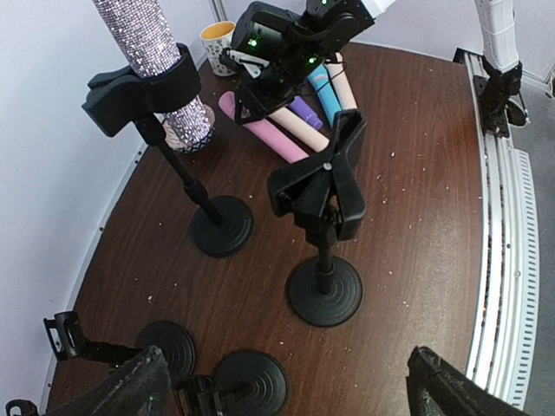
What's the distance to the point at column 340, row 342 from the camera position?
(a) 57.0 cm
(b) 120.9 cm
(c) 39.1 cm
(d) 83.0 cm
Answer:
c
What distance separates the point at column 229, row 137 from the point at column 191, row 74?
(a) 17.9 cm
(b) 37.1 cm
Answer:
b
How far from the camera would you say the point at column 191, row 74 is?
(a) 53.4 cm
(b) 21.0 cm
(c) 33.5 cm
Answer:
b
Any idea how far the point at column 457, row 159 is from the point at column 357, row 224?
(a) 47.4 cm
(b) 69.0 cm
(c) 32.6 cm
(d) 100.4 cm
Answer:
a
